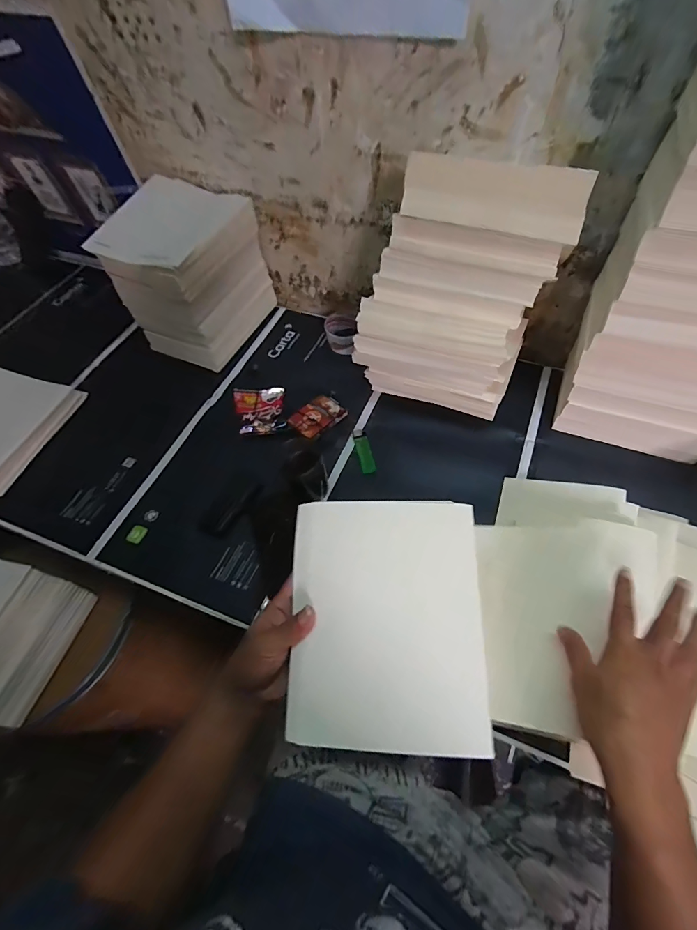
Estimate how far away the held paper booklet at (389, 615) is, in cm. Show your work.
Endpoints: (389, 502), (389, 754)
True size ≈ 23.8 cm
Size in the image = 754 - 502 = 252 px
Focal length ≈ 390 px
Distance = focal length × true size / size in the image = 390 × 23.8 / 252 = 36.8 cm
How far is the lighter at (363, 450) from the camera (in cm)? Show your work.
Endpoints: (357, 431), (370, 474)
True size ≈ 7.4 cm
Size in the image = √((370 - 357)² + (474 - 431)²) = 45 px
Distance = focal length × true size / size in the image = 390 × 7.4 / 45 = 64.1 cm
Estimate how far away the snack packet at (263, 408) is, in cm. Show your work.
Endpoints: (233, 398), (284, 398)
True size ≈ 9.1 cm
Size in the image = 284 - 233 = 51 px
Distance = focal length × true size / size in the image = 390 × 9.1 / 51 = 69.6 cm
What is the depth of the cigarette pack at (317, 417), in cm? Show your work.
Endpoints: (296, 431), (338, 402)
True size ≈ 8.9 cm
Size in the image = √((338 - 296)² + (431 - 402)²) = 51 px
Distance = focal length × true size / size in the image = 390 × 8.9 / 51 = 68.1 cm
